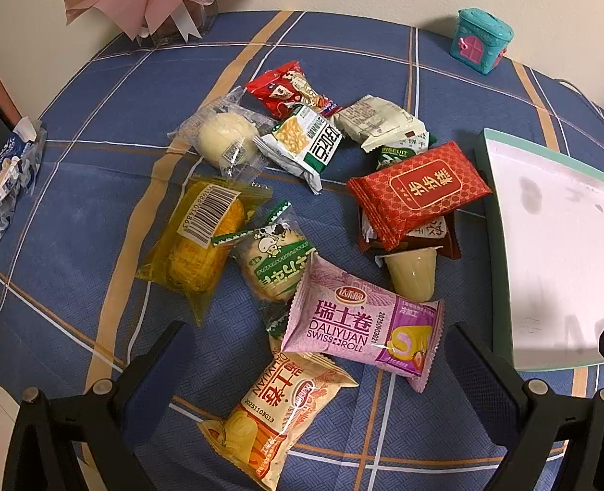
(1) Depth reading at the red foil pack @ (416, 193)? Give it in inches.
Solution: 7.9 inches.
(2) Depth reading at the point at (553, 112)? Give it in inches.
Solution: 11.4 inches.
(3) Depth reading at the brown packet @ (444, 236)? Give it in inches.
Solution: 7.9 inches.
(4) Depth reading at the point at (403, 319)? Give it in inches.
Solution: 6.5 inches.
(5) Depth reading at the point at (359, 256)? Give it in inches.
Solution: 8.7 inches.
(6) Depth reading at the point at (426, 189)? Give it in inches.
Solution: 7.9 inches.
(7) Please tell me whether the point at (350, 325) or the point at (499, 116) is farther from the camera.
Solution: The point at (499, 116).
